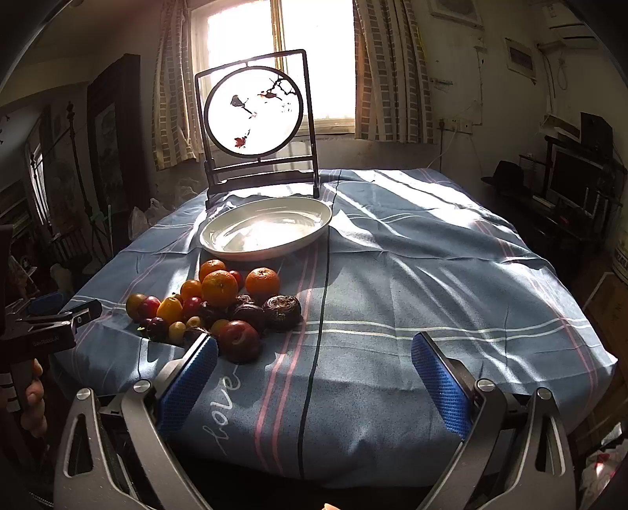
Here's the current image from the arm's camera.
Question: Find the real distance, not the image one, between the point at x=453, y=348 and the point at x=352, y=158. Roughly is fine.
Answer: 127 centimetres

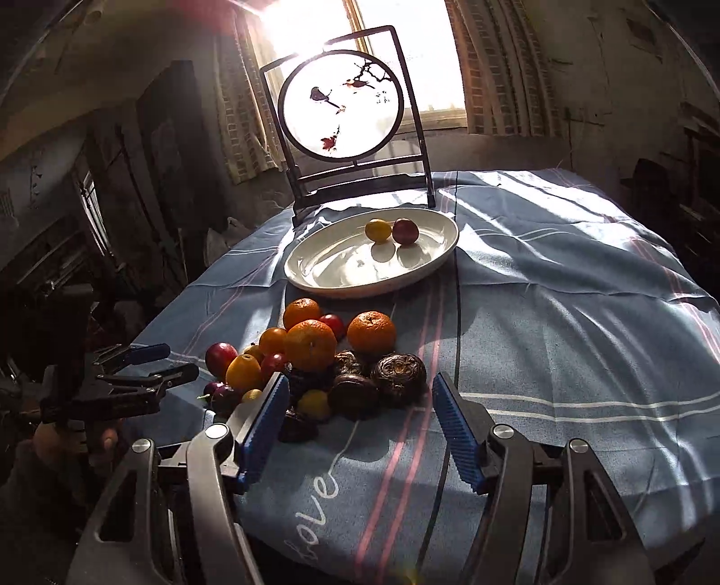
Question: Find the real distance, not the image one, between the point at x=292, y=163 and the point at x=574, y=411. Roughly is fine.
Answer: 76 centimetres

